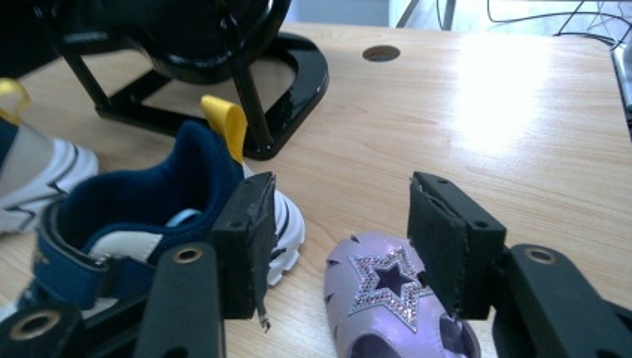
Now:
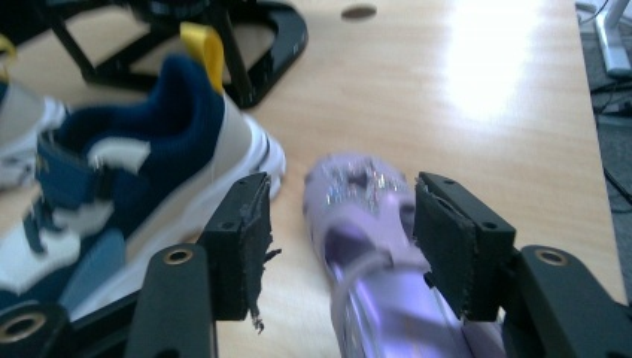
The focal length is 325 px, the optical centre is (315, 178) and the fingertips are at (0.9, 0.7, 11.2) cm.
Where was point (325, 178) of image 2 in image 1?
[351, 266]
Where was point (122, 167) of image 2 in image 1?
[130, 259]
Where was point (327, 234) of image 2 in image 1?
[354, 342]
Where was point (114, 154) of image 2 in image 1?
[121, 246]
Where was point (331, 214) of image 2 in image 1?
[359, 317]
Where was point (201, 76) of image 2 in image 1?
[221, 148]
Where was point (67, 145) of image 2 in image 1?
[71, 235]
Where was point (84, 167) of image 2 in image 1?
[87, 266]
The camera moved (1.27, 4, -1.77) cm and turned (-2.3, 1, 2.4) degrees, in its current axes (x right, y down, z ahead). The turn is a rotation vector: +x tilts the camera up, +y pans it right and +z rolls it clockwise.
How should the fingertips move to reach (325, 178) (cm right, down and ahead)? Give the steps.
Match in image 1: (351, 266)
Lens distortion: small
Corrected for the turn = (351, 266) rotated by (2.3, -1, -2.4) degrees = (348, 251)
Disparity in y = 251 - 178 = 73 px
Pixels from centre = 251 - 178 = 73 px
Depth = (focal length * move down - pixels from centre * move ahead) / disparity = (325 * 4 - 73 * (-1.77)) / 73 = (1300 - (-129.21)) / 73 = 1429.21 / 73 = 19.6 cm
Right of the camera = (x - centre x) * depth / focal length = (325 - 315) * 19.6 / 325 = 0.6 cm
Down from the camera = (y - centre y) * depth / focal length = (178 - 178) * 19.6 / 325 = 0.0 cm
From the fingertips = (right, down, depth) - fingertips = (0.6, 0.0, 19.6) - (0.9, 0.7, 11.2) = (-0.3, -0.7, 8.4) cm
Would closing now pinch that exact spot? no
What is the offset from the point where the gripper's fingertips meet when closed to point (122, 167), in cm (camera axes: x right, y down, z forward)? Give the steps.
Match in image 1: (130, 259)
Lens distortion: small
Corrected for the turn = (130, 259) rotated by (2.3, -1, -2.4) degrees = (128, 254)
Disparity in y = 254 - 167 = 87 px
Pixels from centre = 254 - 178 = 76 px
Depth = (focal length * move down - pixels from centre * move ahead) / disparity = (325 * 4 - 76 * (-1.77)) / 87 = (1300 - (-134.52)) / 87 = 1434.52 / 87 = 16.5 cm
Right of the camera = (x - centre x) * depth / focal length = (122 - 315) * 16.5 / 325 = -9.8 cm
Down from the camera = (y - centre y) * depth / focal length = (167 - 178) * 16.5 / 325 = -0.6 cm
From the fingertips = (right, down, depth) - fingertips = (-9.8, -0.6, 16.5) - (0.9, 0.7, 11.2) = (-10.7, -1.3, 5.3) cm
Would closing now pinch that exact spot? no
